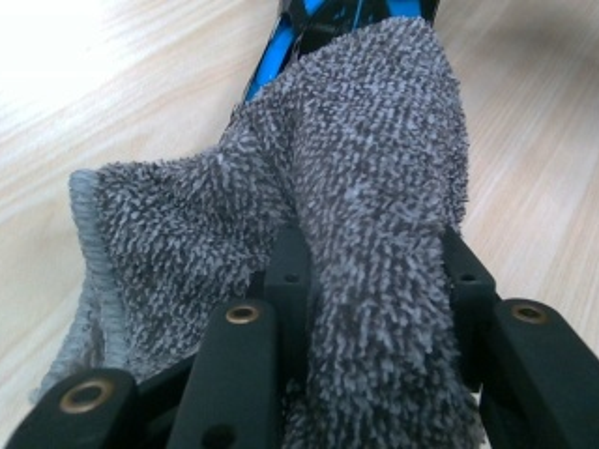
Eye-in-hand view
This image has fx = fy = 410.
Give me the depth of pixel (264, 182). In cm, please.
~10.2 cm
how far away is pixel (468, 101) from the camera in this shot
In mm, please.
~190 mm
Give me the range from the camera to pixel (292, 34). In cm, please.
~15.6 cm
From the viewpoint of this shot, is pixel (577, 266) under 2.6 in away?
No
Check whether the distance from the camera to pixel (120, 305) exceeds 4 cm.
Yes
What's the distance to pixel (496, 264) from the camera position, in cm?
~14.9 cm
